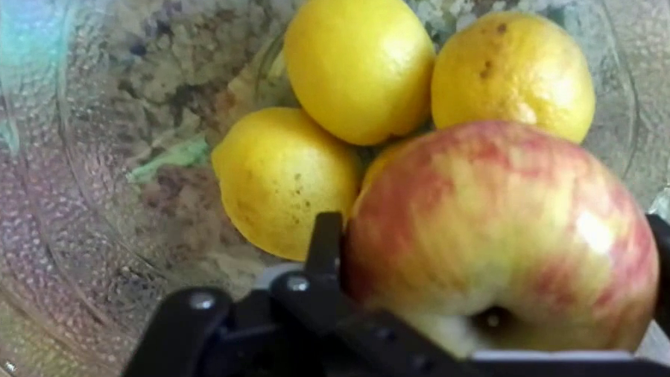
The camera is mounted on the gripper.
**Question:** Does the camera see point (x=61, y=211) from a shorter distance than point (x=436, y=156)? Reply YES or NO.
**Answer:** NO

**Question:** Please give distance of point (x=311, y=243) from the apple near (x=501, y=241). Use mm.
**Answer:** 48 mm

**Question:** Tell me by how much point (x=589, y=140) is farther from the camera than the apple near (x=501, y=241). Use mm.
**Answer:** 126 mm

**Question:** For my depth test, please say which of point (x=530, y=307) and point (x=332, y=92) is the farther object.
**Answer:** Point (x=332, y=92)

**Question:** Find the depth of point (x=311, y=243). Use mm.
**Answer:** 138 mm

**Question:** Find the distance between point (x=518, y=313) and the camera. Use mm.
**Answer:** 124 mm

